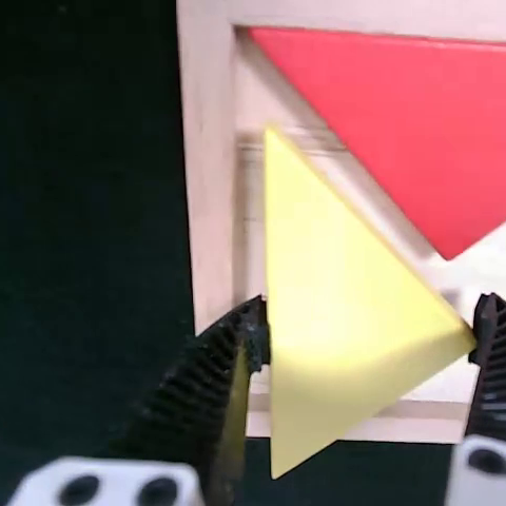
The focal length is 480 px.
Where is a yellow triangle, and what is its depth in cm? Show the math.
Pixel: (338, 349)
Opposite edges: (267, 302), (442, 296)
Size in pixels = √((442 - 267)² + (302 - 296)²) = 175 px
Real size ≈ 4.3 cm
Distance from the camera = focal length × real size / size in pixels = 480 × 4.3 / 175 = 11.8 cm
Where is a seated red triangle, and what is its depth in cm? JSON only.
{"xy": [454, 117], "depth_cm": 11.4}
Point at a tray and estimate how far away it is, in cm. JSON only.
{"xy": [207, 158], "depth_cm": 11.6}
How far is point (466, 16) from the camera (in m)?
0.106
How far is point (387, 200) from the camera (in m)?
0.129
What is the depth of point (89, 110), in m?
0.115
